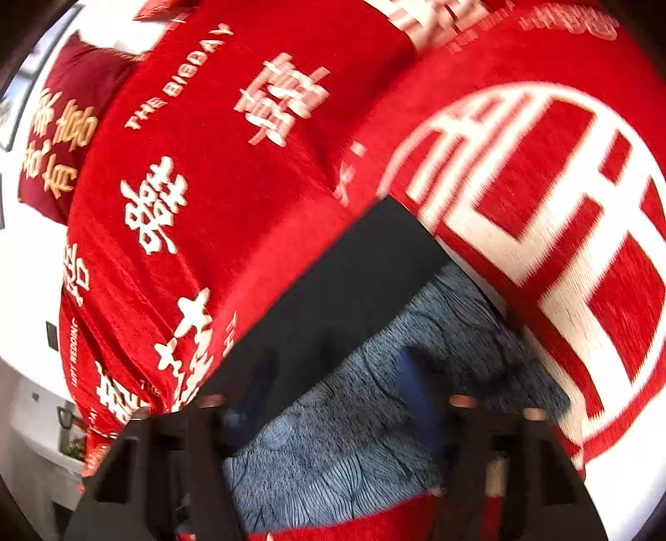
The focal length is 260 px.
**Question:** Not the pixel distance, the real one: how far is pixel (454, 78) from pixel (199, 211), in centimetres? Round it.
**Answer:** ~45cm

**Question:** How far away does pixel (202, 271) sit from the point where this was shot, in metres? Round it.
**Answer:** It's 0.46m away.

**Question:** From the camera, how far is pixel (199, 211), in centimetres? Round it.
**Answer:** 42cm from the camera.

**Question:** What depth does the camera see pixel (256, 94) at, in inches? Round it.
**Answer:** Depth: 14in.

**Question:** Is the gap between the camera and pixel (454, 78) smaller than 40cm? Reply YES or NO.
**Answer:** YES

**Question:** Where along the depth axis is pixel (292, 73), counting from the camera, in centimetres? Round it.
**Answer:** Its depth is about 33cm.

